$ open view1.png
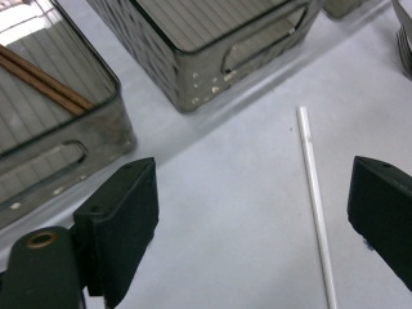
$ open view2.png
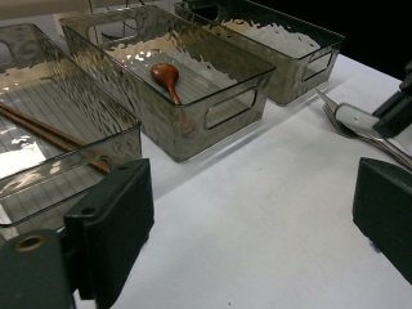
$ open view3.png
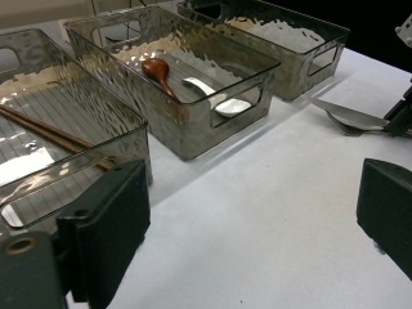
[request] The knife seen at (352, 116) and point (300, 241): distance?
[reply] approx. 21.3 centimetres
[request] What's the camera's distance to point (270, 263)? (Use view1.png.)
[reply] approx. 19.7 centimetres
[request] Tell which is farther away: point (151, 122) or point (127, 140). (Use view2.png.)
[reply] point (151, 122)
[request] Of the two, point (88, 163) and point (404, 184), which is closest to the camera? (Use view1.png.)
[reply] point (404, 184)
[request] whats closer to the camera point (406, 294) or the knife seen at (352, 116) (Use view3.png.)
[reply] point (406, 294)
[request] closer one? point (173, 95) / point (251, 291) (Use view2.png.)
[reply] point (251, 291)
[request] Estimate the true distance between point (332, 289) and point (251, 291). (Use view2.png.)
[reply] approx. 6.8 centimetres
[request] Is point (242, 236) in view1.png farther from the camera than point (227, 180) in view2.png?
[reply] no
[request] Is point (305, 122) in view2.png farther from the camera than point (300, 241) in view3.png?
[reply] yes
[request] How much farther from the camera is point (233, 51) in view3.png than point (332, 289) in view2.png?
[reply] 16.3 centimetres
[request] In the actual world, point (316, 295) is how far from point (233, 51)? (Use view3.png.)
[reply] approx. 30.9 centimetres
